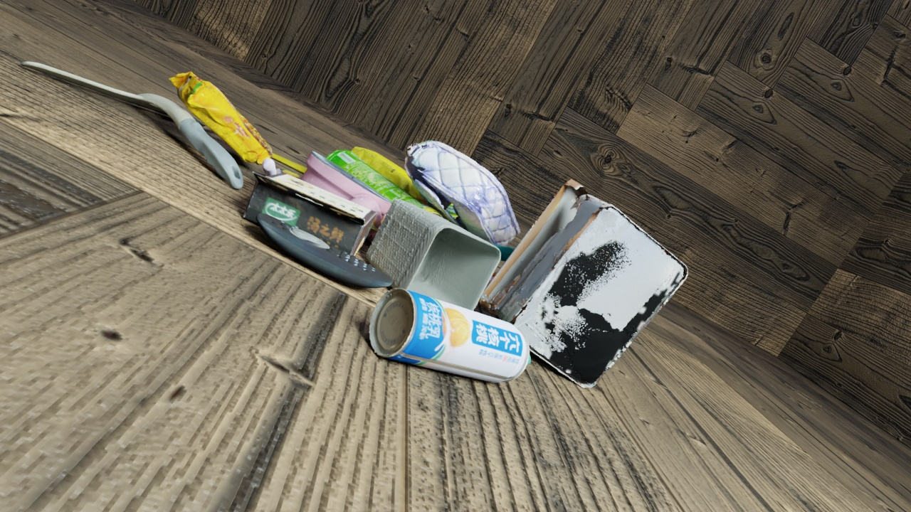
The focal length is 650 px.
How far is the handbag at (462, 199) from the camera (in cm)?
90.6
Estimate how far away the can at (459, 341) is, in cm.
52.5
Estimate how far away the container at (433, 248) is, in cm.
69.9
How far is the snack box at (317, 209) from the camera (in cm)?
66.4
